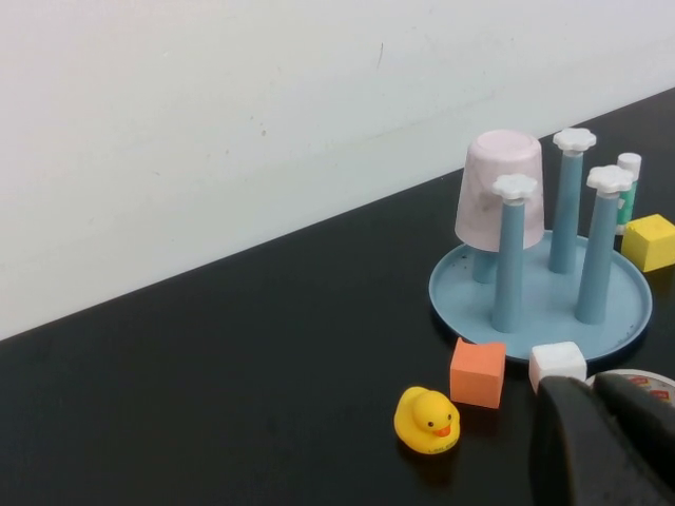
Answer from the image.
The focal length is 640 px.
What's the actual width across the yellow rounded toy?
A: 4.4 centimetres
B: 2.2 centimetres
A
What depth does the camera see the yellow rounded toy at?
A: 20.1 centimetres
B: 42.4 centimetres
B
